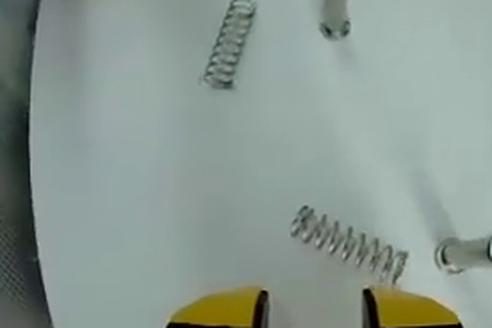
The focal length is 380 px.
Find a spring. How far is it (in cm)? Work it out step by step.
Position in the image: (316, 230)
Edge pixels: (294, 218), (402, 270)
Apparent size = sqrt((402 - 294)^2 + (270 - 218)^2) = 120 px
Real size: about 5.4 cm
Depth = focal length * real size / apparent size = 380 * 5.4 / 120 = 17.1 cm
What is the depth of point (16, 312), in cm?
16.1
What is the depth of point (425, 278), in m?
0.15
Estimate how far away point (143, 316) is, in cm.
15.4
